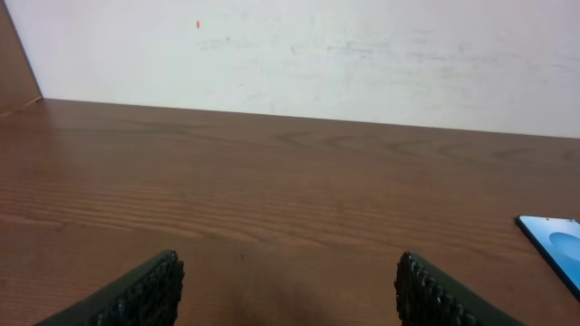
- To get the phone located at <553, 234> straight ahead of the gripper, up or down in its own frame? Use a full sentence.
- For pointing at the phone located at <553, 234>, the required vertical shift in the gripper's own frame is down.
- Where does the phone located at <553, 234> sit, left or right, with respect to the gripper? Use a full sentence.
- The phone located at <553, 234> is positioned to the gripper's right.
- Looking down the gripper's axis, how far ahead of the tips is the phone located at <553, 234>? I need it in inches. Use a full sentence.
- Along the gripper's pointing direction, the phone located at <553, 234> lies ahead of the fingertips by 8.0 inches.
